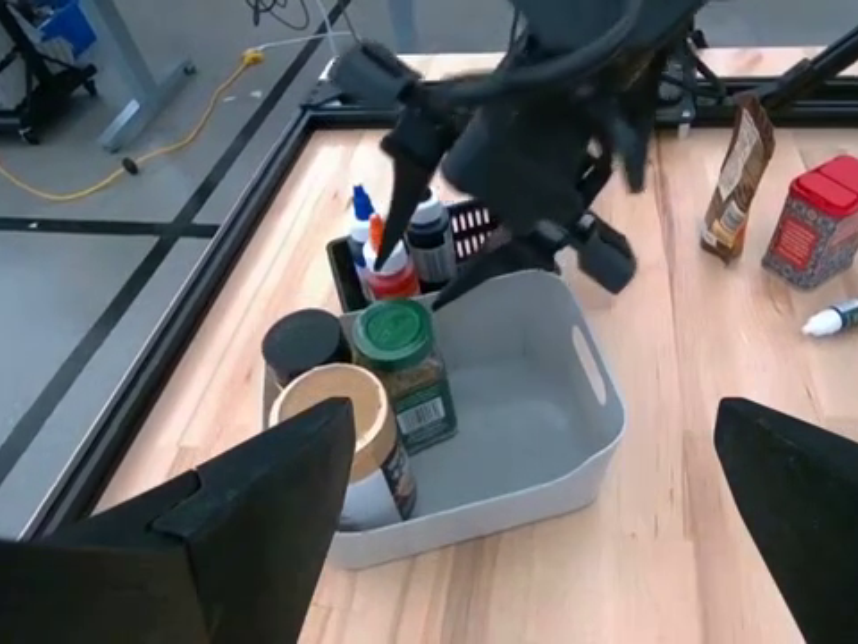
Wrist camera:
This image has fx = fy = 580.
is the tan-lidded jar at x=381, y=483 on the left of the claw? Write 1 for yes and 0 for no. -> 1
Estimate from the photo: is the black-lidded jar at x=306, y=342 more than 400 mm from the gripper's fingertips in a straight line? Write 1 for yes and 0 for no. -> 0
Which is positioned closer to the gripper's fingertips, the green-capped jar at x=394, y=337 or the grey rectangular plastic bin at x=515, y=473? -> The green-capped jar.
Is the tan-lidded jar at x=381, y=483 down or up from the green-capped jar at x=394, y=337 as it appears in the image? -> Down.
